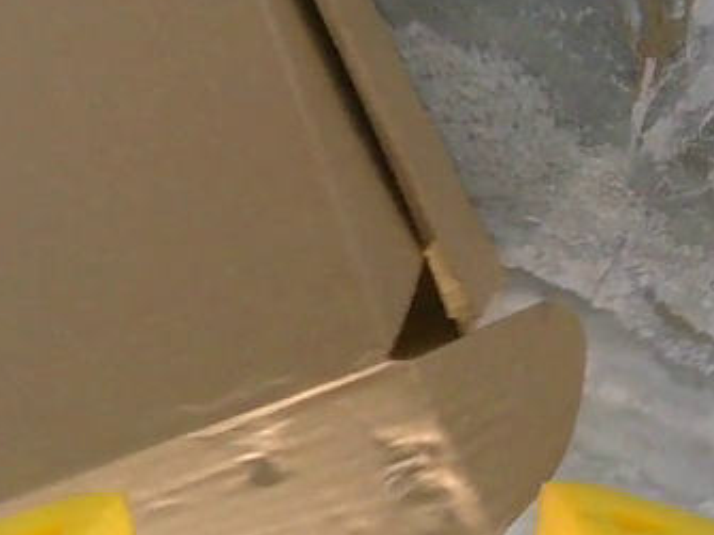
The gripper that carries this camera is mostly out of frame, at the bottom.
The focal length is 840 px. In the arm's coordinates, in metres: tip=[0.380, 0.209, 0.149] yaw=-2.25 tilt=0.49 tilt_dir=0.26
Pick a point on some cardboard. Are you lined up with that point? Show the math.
Cardboard: at (122, 220)
Spot straight below the gripper: (480, 345)
Gap right in the image ≈ -0.082 m
Gap up in the image ≈ 0.019 m
Image right, in the arm's axes = (cos(yaw), sin(yaw)) = (cos(-2.25), sin(-2.25)) = (-0.628, -0.778)
Image up, in the arm's axes = (-sin(yaw), cos(yaw)) = (0.778, -0.628)
Move = gap right × image right + gap up × image up = -0.082 × (-0.628, -0.778) + 0.019 × (0.778, -0.628) = (0.066, 0.052) m
Goal = tip + move = (0.380, 0.209) + (0.066, 0.052) = (0.446, 0.261) m
Length of the move = √(0.066² + 0.052²) = 0.084 m
Lined up (within 0.02 m)? 0.084 ≥ 0.02, so no
